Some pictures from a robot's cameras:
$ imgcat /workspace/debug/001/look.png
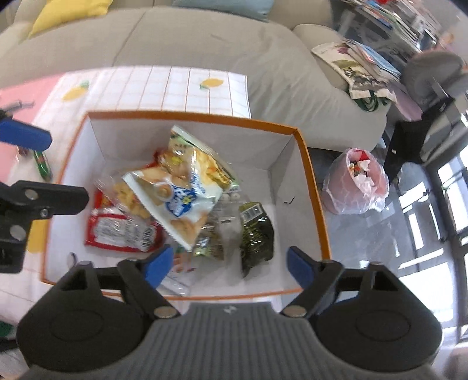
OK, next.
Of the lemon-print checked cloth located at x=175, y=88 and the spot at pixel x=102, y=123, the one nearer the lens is the spot at pixel x=102, y=123.
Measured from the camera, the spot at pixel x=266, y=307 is five centimetres away.
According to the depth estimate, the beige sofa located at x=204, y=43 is fifty-four centimetres from the camera.
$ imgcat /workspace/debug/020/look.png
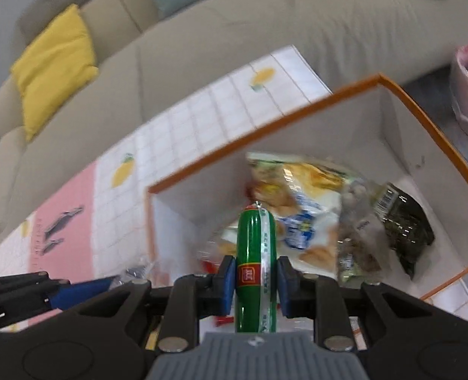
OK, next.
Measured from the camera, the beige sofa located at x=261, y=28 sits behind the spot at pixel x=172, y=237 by twenty-seven centimetres.
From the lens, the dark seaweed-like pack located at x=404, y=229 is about twenty-four centimetres away.
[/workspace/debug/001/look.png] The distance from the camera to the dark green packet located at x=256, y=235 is twenty-eight centimetres.
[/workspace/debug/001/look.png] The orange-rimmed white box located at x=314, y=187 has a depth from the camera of twenty-five centimetres.
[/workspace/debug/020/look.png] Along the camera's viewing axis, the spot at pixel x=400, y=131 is twenty-seven centimetres out.
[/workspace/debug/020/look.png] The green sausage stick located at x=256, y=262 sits thirteen centimetres from the camera.
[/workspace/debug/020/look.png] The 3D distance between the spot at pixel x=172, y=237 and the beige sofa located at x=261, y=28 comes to fifty-two centimetres.
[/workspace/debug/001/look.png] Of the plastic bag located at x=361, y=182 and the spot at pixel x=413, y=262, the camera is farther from the spot at pixel x=413, y=262.
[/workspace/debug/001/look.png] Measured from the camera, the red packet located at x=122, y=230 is twenty-five centimetres away.
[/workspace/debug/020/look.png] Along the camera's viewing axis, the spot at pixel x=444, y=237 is twenty-five centimetres out.
